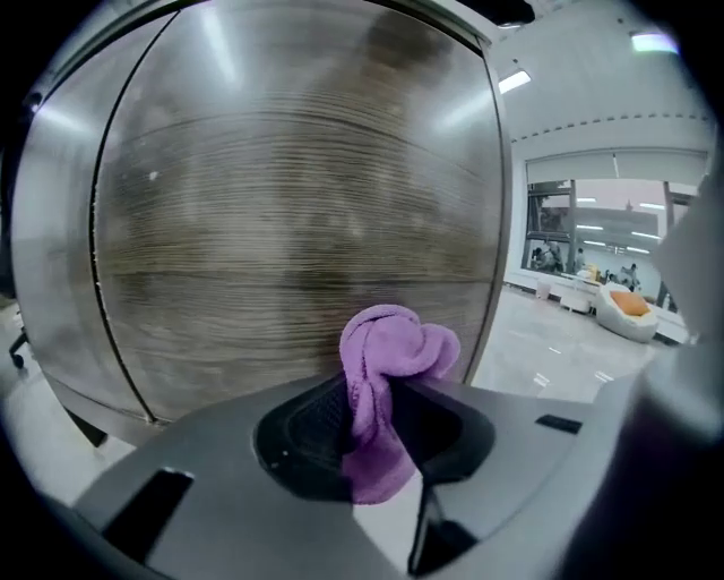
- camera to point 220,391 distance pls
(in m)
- 0.10 m
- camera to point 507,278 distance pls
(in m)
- 2.73 m
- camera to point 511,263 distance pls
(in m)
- 2.65 m
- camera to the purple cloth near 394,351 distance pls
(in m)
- 0.09 m
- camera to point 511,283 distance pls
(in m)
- 2.64 m
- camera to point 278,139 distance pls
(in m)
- 0.07 m
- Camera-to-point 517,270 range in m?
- 2.59 m
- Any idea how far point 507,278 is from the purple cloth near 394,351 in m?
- 3.80 m
